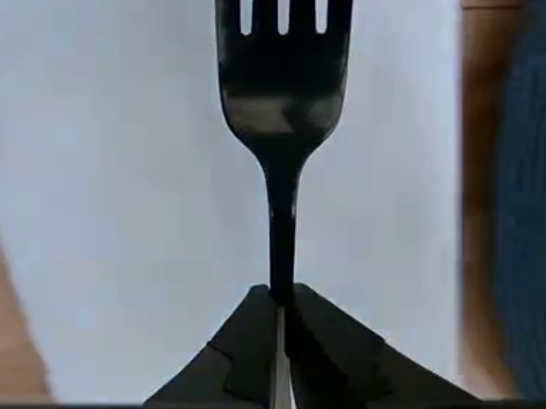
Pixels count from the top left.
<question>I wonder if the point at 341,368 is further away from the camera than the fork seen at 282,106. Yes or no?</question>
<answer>No</answer>
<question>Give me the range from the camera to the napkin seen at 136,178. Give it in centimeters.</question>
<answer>13.1 centimeters</answer>
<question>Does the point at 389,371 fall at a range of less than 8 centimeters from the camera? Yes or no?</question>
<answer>Yes</answer>
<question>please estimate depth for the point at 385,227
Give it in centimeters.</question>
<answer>15.3 centimeters</answer>
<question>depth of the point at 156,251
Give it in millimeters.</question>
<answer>139 millimeters</answer>
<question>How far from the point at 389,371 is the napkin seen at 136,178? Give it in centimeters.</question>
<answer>9.2 centimeters</answer>
